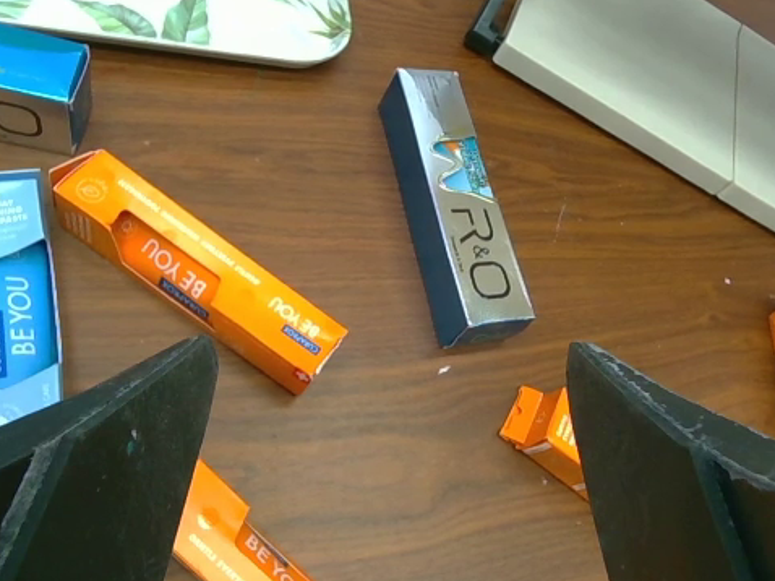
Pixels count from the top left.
The span of the orange box at (106, 203) from edge to edge is 4.3 cm.
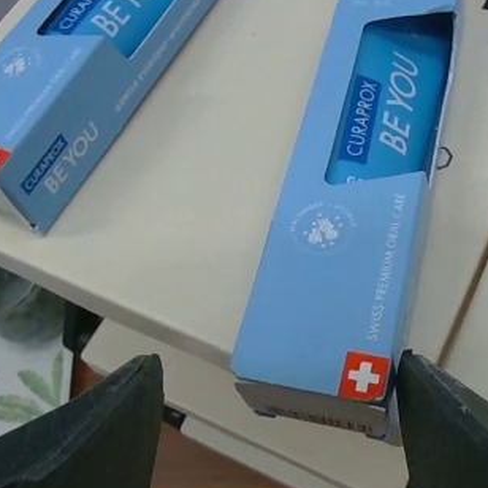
The span of the blue toothpaste at (385, 138) from edge to edge is 2.7 cm.
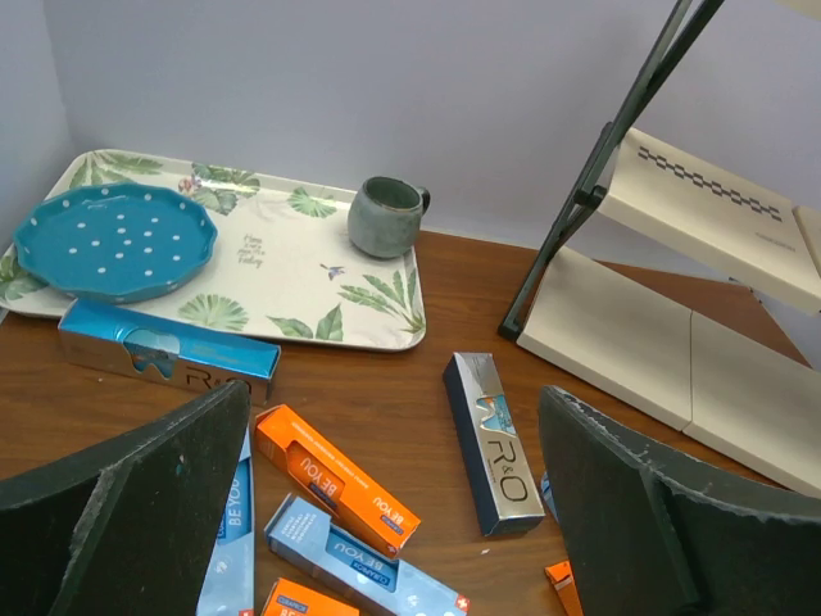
The span of the blue box at (104, 336) from edge to edge is 5.8 cm.
